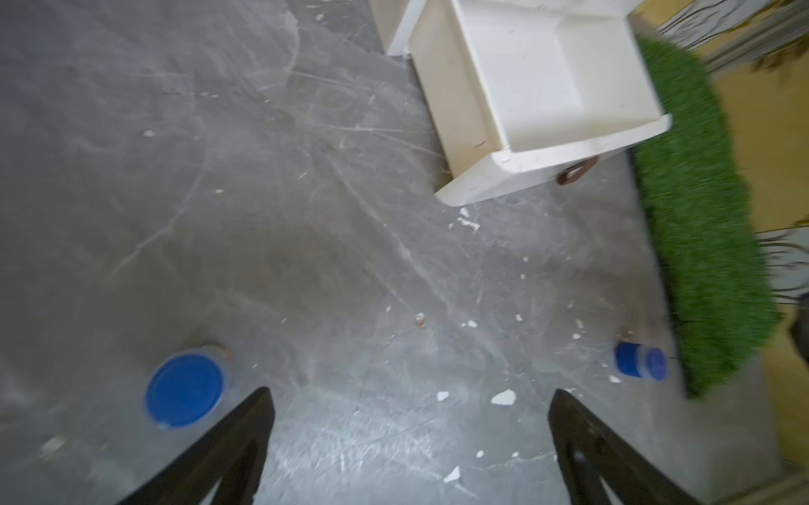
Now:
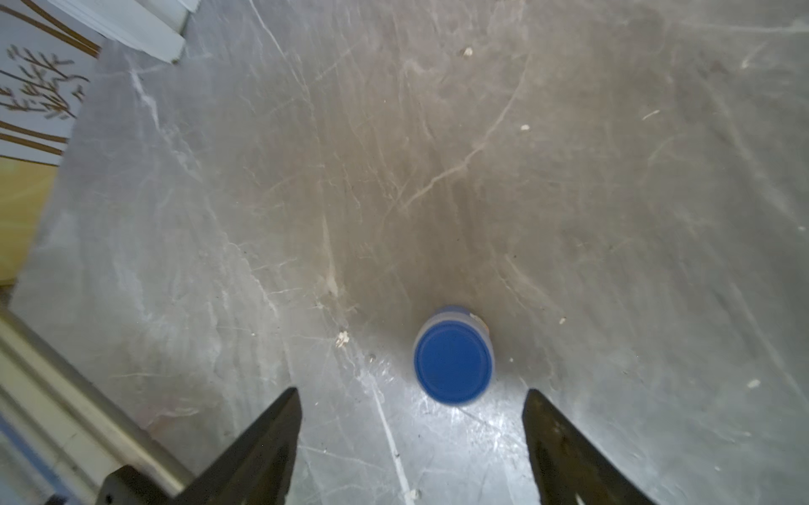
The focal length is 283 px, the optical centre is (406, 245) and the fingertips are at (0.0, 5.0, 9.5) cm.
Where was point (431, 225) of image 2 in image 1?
[147, 286]
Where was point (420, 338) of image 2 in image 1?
[153, 377]
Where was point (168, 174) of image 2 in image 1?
out of view
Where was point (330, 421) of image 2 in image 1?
out of view
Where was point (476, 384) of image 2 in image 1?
[209, 401]
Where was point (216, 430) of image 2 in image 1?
out of view
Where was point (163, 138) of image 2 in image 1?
out of view
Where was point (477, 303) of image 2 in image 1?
[212, 335]
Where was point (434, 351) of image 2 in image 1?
[167, 383]
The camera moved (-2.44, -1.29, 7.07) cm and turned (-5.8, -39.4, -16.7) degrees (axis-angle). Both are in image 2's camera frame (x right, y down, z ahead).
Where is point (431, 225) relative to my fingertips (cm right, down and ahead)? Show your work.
In image 1: (147, 286)
Lens distortion: small
With the camera's turn undone = (147, 286) rotated by (5.8, 39.4, 16.7) degrees = (392, 218)
Shift in x = 392 - 431 = -39 px
Pixels from centre = 392 - 406 = -14 px
Depth = (focal length * move right - pixels from centre * move ahead) / shift = (283 * (-2.44) - (-14) * 7.07) / (-39) = (-690.52 - (-98.98)) / (-39) = -591.54 / (-39) = 15.2 cm
Right of the camera = (x - centre x) * depth / focal length = (431 - 406) * 15.2 / 283 = 1.3 cm
Down from the camera = (y - centre y) * depth / focal length = (225 - 245) * 15.2 / 283 = -1.1 cm
Offset = (right, down, depth) - fingertips = (1.3, -1.1, 15.2) - (0.0, 5.0, 9.5) = (1.3, -6.1, 5.7) cm
Between the fingers? no
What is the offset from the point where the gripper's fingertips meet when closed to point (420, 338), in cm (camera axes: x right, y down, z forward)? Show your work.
In image 1: (153, 377)
Lens distortion: small
With the camera's turn undone = (153, 377) rotated by (5.8, 39.4, 16.7) degrees = (381, 282)
Shift in y = 282 - 338 = -56 px
Pixels from centre = 282 - 245 = 37 px
Depth = (focal length * move down - pixels from centre * move ahead) / shift = (283 * (-1.29) - 37 * 7.07) / (-56) = (-365.07 - 261.59) / (-56) = -626.66 / (-56) = 11.2 cm
Right of the camera ~ 0.5 cm
Down from the camera ~ 3.5 cm
Offset = (right, down, depth) - fingertips = (0.5, 3.5, 11.2) - (0.0, 5.0, 9.5) = (0.5, -1.5, 1.7) cm
Between the fingers? no
